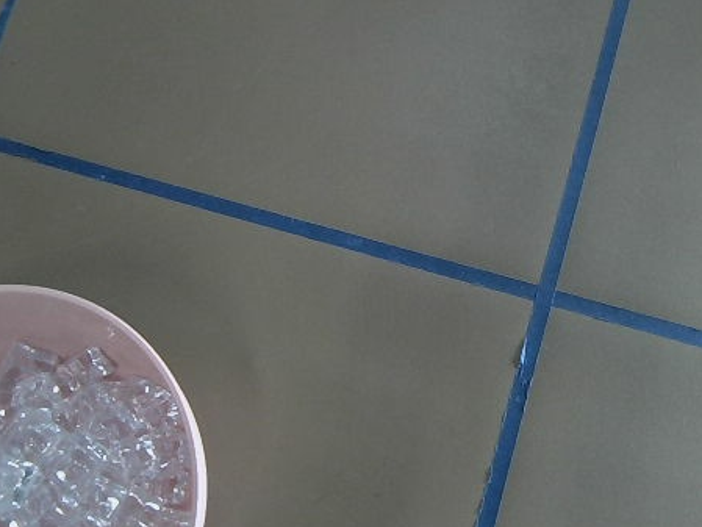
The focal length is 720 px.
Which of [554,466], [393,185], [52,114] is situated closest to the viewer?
[554,466]

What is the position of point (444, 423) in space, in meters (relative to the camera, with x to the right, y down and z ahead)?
(0.054, 0.092, 0.412)

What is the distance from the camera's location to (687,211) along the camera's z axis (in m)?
0.433

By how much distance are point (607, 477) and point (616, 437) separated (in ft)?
0.077

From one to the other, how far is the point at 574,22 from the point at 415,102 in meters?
0.121

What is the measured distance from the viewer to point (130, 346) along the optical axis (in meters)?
0.360

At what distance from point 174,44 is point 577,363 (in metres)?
0.336

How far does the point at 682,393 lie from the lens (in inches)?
15.88

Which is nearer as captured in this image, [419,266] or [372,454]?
[372,454]

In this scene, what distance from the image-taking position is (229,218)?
0.461 metres

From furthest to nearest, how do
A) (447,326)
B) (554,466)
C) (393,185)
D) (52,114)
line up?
(52,114) > (393,185) > (447,326) > (554,466)

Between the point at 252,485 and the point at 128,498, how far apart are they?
0.068 m

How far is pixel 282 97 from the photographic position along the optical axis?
481mm

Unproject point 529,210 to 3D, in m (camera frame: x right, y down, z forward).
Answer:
(0.111, -0.033, 0.444)

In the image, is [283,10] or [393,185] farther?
[283,10]

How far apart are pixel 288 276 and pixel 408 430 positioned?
119 mm

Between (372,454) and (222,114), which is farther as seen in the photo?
(222,114)

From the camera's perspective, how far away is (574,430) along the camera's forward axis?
1.324 feet

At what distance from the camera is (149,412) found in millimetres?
389

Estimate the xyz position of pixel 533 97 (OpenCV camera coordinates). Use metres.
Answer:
(0.118, -0.107, 0.465)

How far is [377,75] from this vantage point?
480 millimetres

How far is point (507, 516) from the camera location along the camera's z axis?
0.394 metres

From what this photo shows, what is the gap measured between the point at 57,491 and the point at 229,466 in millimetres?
90
